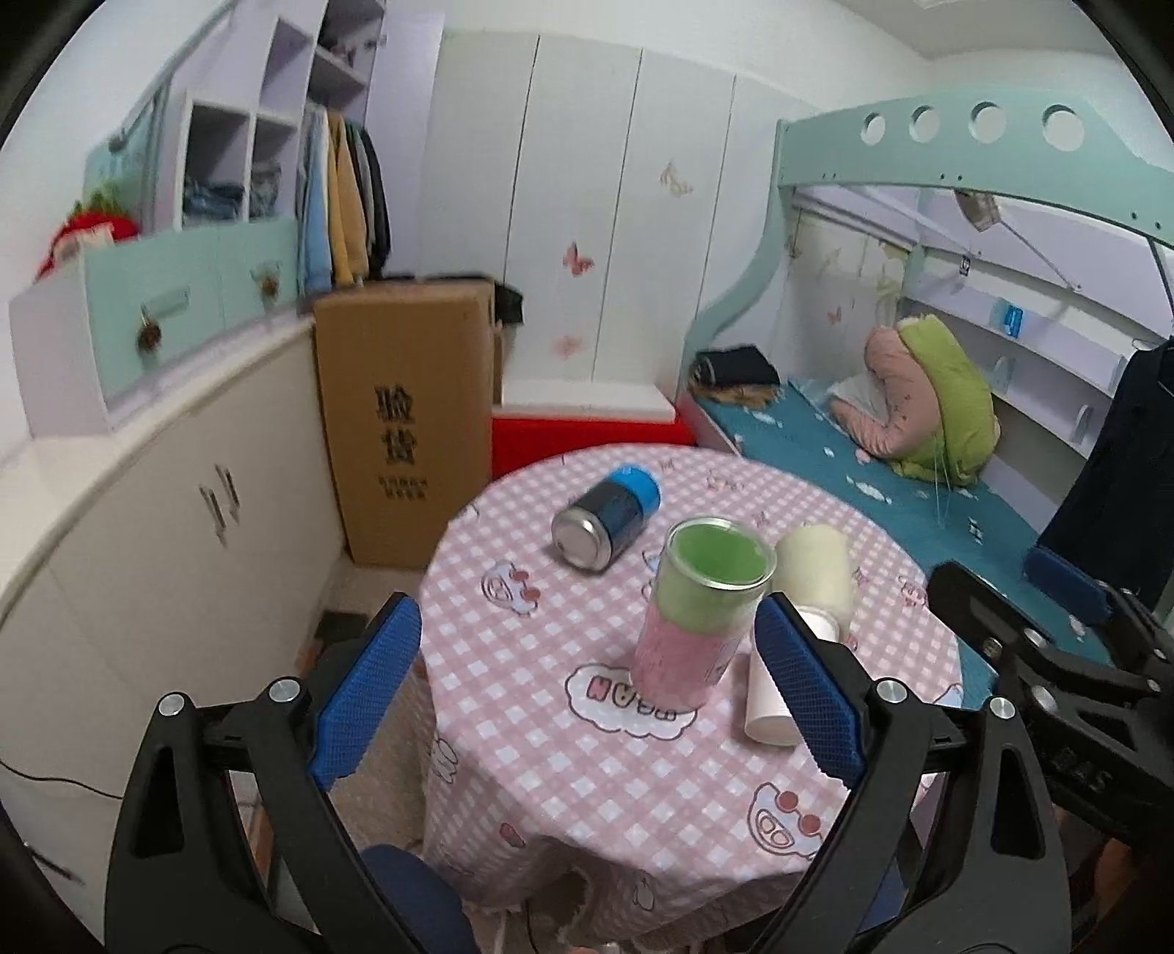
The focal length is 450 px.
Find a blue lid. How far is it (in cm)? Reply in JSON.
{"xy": [629, 478], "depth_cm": 44.1}
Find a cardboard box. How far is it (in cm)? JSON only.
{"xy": [405, 356], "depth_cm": 98.1}
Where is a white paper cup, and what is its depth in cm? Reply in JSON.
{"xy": [768, 717], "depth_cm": 24.0}
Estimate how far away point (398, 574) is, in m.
1.28
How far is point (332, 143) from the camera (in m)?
0.83
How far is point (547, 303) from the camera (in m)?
1.64
